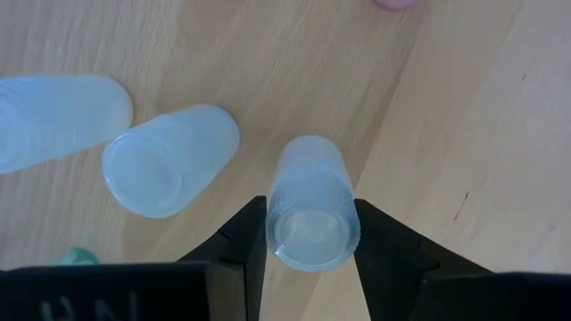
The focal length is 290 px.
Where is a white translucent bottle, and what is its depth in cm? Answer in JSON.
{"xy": [64, 111], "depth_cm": 11.1}
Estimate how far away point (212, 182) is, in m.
0.157
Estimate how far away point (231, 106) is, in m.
0.142
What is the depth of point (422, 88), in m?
0.175
